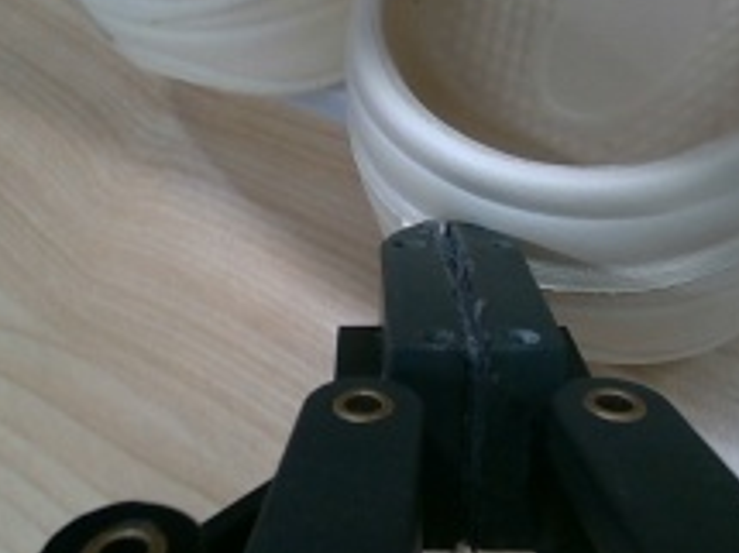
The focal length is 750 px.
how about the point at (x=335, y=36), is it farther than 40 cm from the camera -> No.
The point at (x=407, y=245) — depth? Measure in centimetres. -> 9.7 cm.
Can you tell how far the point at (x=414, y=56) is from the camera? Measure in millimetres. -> 114 mm.
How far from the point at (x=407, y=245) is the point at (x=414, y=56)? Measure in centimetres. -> 3.4 cm.
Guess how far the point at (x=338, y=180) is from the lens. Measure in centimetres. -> 17.8 cm.
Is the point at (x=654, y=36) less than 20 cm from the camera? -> Yes.
